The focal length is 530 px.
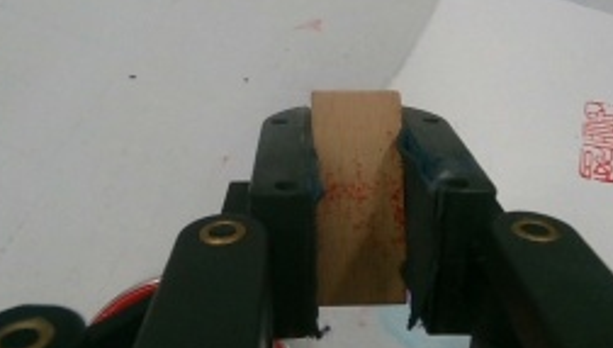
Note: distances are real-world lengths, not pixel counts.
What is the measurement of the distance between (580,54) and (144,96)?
17.9cm

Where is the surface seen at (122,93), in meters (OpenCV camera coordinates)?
(-0.079, -0.034, 0.230)

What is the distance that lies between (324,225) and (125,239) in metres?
0.127

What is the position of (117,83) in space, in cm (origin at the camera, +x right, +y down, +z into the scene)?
(-8.2, -3.9, 23.2)

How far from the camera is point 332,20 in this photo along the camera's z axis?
0.229m

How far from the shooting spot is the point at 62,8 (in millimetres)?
254

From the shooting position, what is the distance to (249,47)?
230 mm

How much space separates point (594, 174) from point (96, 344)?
7.06 inches

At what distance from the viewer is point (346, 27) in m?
0.226

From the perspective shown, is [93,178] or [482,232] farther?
[93,178]

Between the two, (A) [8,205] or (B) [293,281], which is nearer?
(B) [293,281]

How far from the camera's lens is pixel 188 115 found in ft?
0.726

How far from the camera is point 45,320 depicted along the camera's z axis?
0.064 metres

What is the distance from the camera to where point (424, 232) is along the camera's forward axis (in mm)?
88

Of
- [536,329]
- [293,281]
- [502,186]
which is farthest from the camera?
[502,186]

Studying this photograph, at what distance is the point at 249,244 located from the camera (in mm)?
74

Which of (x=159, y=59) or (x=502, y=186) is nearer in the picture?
(x=502, y=186)

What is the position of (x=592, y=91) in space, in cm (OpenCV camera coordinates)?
(11.0, -3.2, 20.0)

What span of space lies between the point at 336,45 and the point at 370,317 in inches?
4.45

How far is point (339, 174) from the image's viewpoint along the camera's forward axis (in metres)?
0.102

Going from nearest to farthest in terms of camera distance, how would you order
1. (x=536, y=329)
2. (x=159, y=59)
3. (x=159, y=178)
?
(x=536, y=329) < (x=159, y=178) < (x=159, y=59)

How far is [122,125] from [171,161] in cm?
2.9

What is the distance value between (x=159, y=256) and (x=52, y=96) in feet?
0.305
